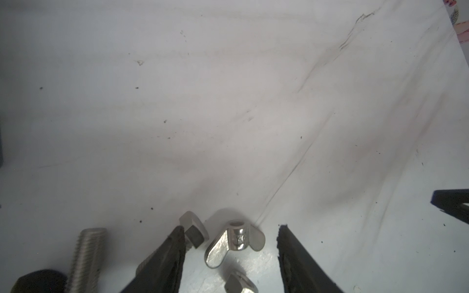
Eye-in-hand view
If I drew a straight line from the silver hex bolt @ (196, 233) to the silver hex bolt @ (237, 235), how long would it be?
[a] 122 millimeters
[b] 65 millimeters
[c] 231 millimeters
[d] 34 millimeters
[d]
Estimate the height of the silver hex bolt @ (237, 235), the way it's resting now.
15 millimeters.
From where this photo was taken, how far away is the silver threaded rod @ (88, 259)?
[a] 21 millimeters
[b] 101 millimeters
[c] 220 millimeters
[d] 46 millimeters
[b]
